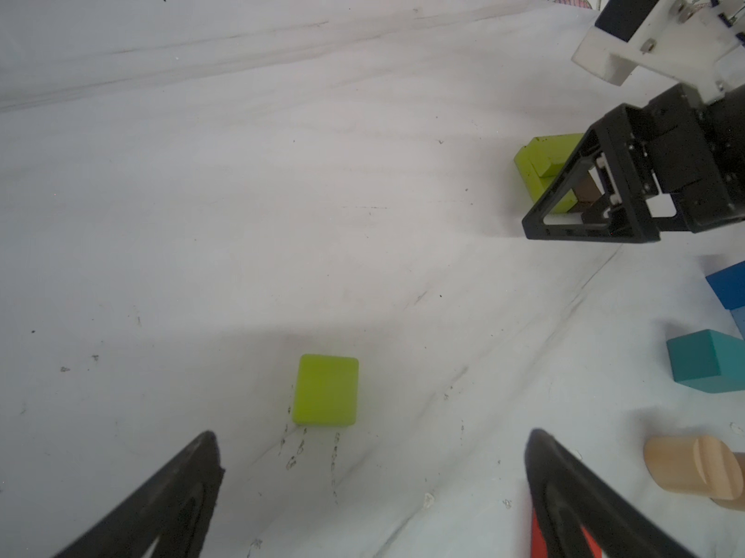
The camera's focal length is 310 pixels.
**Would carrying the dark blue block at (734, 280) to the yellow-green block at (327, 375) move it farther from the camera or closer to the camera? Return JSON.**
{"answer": "closer"}

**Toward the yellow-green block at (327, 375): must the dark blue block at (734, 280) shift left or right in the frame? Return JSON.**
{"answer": "left"}

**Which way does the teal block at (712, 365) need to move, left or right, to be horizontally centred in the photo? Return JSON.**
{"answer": "left"}

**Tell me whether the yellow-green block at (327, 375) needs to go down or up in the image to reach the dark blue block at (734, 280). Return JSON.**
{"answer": "up"}

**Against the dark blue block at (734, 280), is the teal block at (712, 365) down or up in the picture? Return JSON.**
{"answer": "down"}

